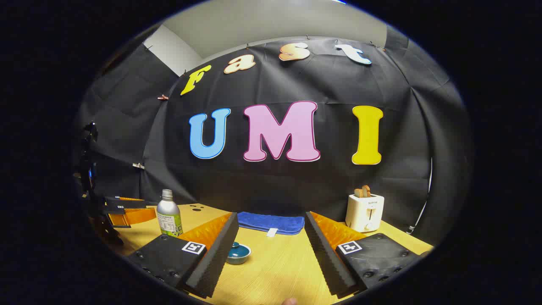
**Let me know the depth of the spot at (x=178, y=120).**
Roughly 0.937 m.

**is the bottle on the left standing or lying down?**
It's standing upright.

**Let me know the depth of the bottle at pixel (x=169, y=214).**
About 0.226 m from the camera.

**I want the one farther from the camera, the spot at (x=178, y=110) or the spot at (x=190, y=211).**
The spot at (x=178, y=110) is deeper.

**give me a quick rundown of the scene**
A fisheye view looks over a light wooden table with two gripper jaws reaching in from the bottom. On the table are a bottle, a folded blue cloth, a small bowl and a white toaster. Behind it, a dark backdrop carries big colourful letters reading "Fast UMI".

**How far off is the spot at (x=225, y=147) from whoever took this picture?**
The depth is 0.742 m.

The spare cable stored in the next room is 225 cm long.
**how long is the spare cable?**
The spare cable is 225 cm long.

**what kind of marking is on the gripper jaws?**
Black and white square fiducial-style tags

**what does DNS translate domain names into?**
IP addresses

